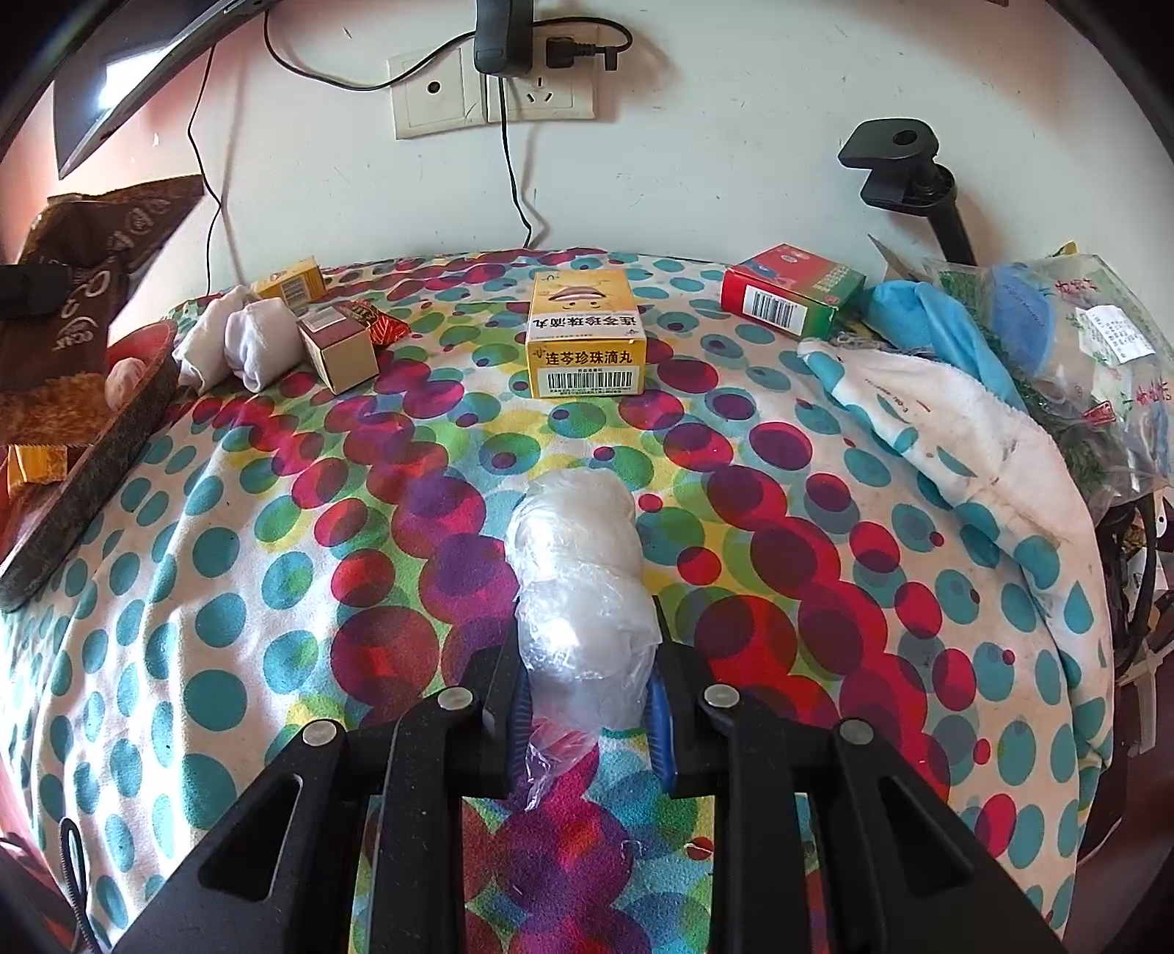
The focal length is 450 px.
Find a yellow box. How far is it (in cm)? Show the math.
Position in the image: (585, 346)
Edges: (525, 335), (644, 331)
Size in the image = sqrt((644 - 525)^2 + (335 - 331)^2) = 119 px
Physical size ≈ 5.0 cm
Depth = focal length * physical size / size in the image = 450 * 5.0 / 119 = 18.9 cm
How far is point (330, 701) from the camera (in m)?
0.109
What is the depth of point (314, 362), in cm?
21.6
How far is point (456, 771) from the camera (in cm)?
6.5
